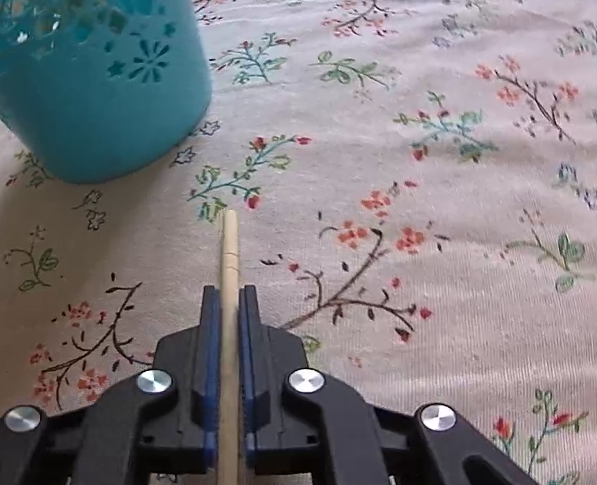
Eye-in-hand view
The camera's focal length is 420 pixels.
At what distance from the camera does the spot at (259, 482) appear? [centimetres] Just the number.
10

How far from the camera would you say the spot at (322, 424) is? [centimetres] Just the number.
7

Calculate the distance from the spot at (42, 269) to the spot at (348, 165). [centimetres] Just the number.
13

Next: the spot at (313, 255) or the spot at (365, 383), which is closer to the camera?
spot at (365, 383)

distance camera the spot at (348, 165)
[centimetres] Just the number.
16

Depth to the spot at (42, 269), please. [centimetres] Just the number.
15

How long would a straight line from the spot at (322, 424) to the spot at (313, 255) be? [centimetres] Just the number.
7

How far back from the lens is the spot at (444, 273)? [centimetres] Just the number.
13

